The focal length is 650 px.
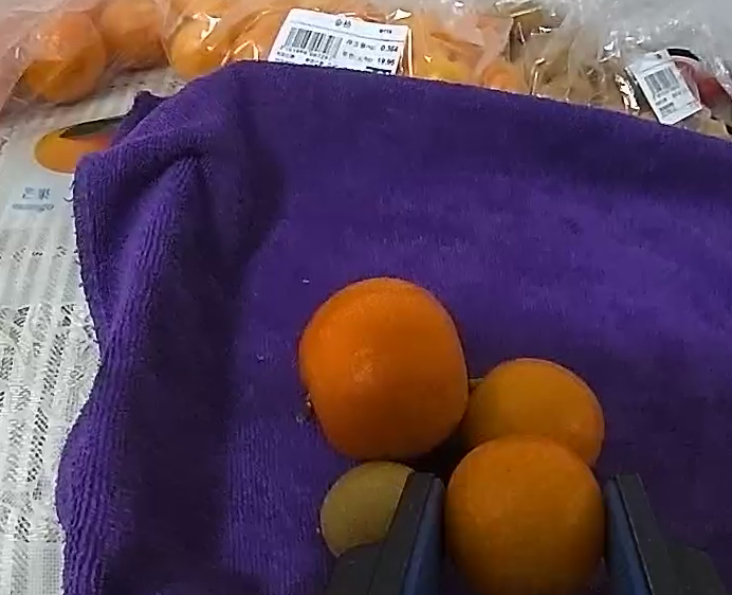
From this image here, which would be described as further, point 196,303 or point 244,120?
point 244,120

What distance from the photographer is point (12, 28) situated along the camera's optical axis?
0.717 ft

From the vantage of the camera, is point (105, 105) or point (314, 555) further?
point (105, 105)

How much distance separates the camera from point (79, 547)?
0.10m

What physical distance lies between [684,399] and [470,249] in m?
0.09

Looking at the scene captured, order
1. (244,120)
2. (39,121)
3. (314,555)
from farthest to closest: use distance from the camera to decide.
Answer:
(39,121), (244,120), (314,555)

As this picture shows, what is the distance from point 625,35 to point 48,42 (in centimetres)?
26.3

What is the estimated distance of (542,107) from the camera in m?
0.23

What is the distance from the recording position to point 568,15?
289 millimetres

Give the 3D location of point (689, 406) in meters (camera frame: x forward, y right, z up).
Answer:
(0.179, 0.097, -0.033)

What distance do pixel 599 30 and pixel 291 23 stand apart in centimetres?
14.5

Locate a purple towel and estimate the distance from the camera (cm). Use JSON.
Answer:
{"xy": [587, 250], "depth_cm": 22.6}

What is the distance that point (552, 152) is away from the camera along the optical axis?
0.24 metres

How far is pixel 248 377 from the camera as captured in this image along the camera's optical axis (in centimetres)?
17.1

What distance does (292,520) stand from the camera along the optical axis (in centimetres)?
14.4

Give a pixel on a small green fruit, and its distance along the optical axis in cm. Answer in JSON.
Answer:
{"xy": [364, 505], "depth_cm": 12.8}

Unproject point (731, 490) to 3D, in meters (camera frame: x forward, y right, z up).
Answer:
(0.158, 0.102, -0.056)

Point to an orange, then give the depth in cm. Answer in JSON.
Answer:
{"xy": [522, 517], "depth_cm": 10.2}

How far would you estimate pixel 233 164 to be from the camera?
19.3 centimetres

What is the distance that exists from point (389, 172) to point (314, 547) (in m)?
0.14
